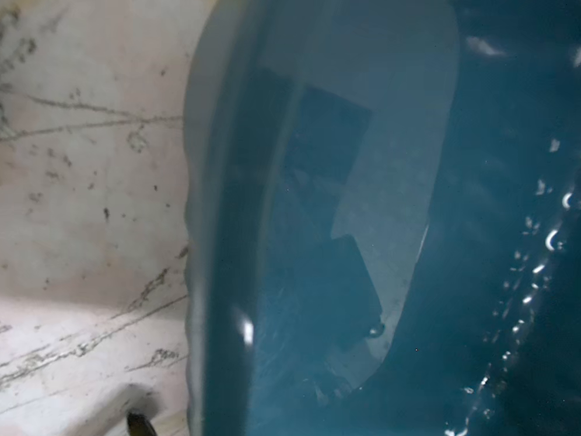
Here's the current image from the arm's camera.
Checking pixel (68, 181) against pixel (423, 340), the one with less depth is pixel (68, 181).
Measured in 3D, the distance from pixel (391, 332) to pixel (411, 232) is 3.9 cm.
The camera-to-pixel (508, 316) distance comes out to 17.2 cm.
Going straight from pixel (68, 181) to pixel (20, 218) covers 1.4 cm.
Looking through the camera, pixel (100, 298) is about 10.1 cm away.
